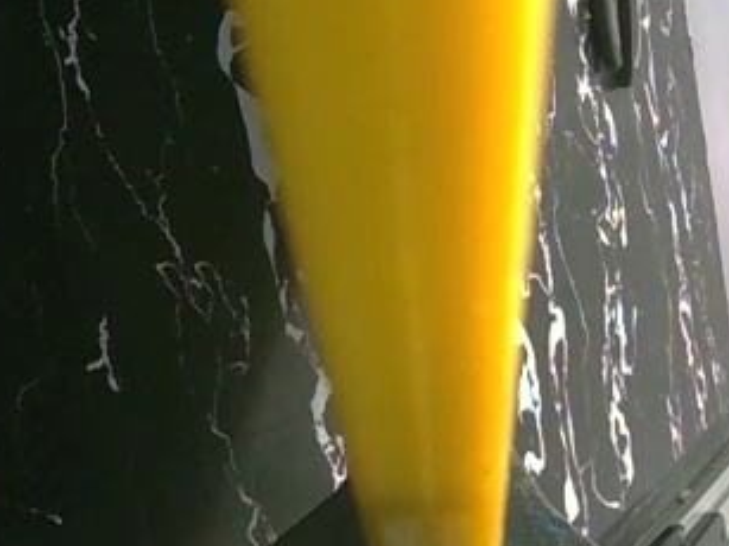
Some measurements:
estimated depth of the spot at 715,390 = 68 centimetres
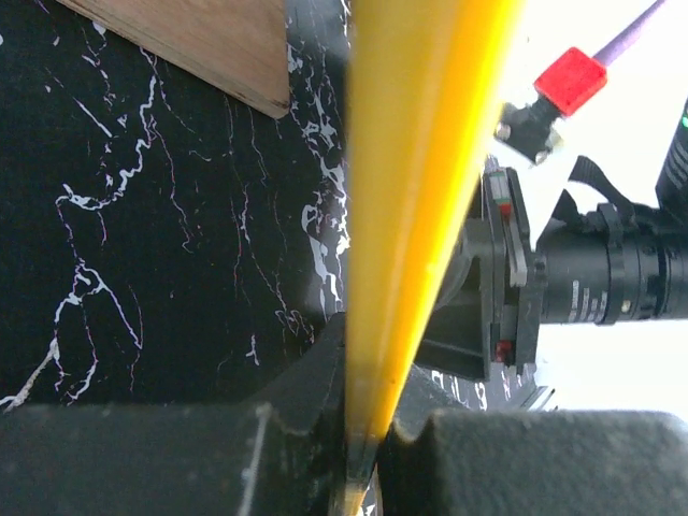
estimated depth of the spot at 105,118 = 20 centimetres
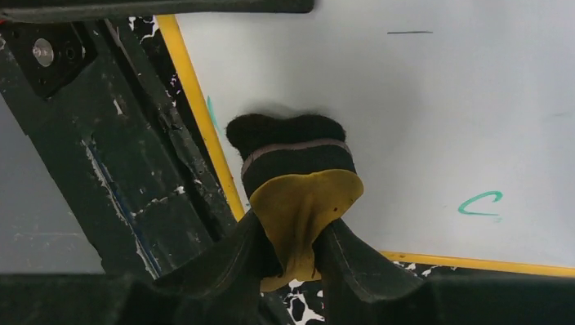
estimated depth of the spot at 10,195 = 33 centimetres
